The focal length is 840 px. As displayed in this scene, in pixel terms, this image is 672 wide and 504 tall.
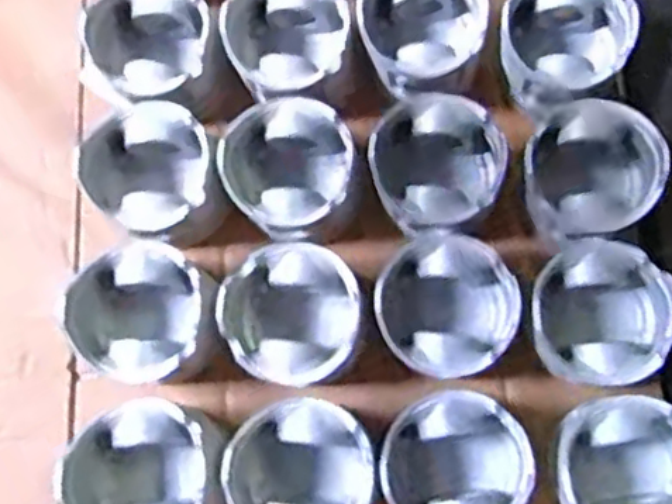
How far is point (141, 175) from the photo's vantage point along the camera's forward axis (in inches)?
24.78

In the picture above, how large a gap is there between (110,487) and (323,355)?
0.549 feet

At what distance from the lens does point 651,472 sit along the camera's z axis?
22.25 inches

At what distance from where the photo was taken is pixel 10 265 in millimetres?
662

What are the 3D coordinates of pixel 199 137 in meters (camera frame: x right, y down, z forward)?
(-0.096, -0.083, 0.599)

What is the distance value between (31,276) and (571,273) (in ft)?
1.317

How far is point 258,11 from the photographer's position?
2.075ft

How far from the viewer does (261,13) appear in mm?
633

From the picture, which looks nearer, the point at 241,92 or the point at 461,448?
the point at 461,448

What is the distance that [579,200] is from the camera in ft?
1.840

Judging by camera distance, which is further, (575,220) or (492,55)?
(492,55)

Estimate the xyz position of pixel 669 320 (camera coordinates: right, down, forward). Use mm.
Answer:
(214, 43, 532)

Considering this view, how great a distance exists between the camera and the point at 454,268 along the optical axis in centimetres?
57.1

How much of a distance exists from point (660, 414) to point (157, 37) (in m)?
0.457

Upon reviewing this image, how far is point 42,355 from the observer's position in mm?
650

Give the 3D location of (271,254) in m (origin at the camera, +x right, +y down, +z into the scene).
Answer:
(-0.043, 0.000, 0.576)

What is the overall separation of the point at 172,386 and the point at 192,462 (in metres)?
0.058

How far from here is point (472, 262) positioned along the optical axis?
56.5 cm

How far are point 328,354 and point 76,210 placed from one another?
0.790 feet

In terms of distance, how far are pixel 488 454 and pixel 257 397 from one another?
0.175 meters
